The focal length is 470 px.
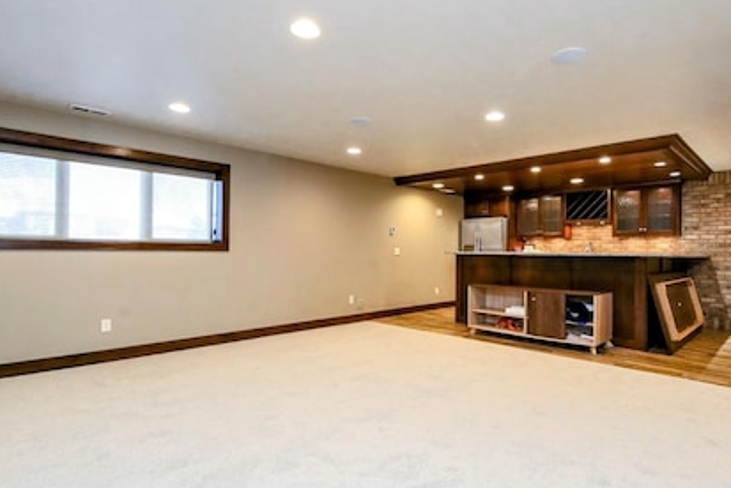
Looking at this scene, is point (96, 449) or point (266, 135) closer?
point (96, 449)

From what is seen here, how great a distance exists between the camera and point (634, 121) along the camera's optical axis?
4173mm

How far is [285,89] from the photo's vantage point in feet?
12.2

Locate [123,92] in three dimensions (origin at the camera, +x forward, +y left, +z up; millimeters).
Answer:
(3948, 1931, 1220)

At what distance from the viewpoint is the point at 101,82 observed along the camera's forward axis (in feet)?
12.2

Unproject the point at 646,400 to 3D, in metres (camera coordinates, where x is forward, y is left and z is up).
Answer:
(3.29, -2.11, -1.17)

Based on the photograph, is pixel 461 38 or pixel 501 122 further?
pixel 501 122

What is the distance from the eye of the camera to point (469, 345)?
5.26 meters

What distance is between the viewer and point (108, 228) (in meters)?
4.91

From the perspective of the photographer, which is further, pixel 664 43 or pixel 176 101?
pixel 176 101

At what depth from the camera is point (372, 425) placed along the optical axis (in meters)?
2.96

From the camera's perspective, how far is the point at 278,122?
4.66 meters

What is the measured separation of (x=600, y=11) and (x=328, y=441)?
2808mm

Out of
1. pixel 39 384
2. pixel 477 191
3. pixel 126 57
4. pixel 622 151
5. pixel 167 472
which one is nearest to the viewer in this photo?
pixel 167 472

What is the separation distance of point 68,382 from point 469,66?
13.3 ft

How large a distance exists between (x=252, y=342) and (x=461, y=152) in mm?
3433

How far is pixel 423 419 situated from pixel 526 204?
6.02 m

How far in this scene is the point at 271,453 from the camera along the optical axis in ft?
8.49

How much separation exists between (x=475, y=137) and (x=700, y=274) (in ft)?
14.3

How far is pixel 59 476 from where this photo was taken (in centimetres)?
240

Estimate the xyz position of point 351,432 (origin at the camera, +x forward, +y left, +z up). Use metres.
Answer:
(2.85, 0.07, -1.16)

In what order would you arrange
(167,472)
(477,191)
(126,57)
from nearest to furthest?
1. (167,472)
2. (126,57)
3. (477,191)

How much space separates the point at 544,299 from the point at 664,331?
4.24 feet
